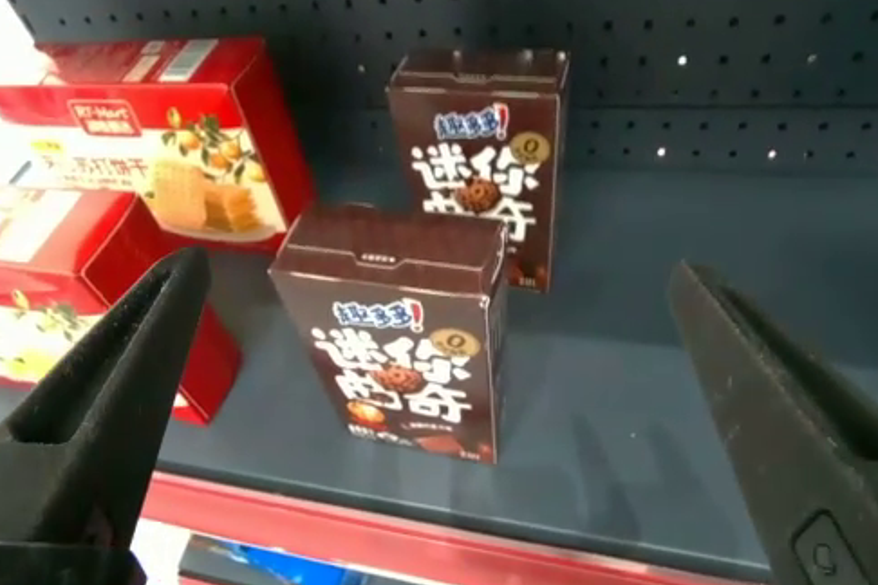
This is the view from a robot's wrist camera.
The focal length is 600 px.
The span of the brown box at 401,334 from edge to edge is 8.7 cm.
